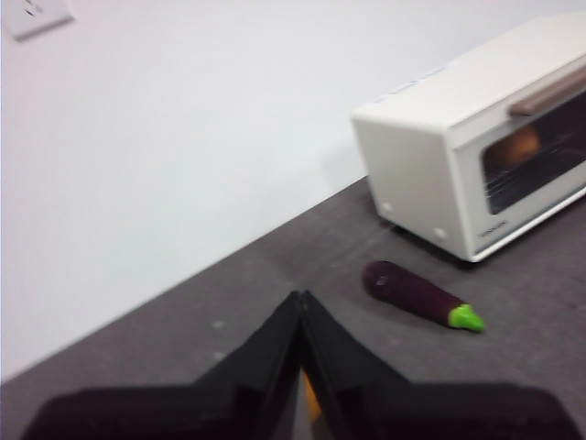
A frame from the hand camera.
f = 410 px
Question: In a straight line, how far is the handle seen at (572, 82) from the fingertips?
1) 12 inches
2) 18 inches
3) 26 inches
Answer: 2

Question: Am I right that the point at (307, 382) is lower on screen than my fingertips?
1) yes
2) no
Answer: 1

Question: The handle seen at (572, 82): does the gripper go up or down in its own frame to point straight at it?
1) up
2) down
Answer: 1

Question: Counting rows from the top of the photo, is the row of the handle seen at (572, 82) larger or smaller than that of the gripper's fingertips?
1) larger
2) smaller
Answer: 2

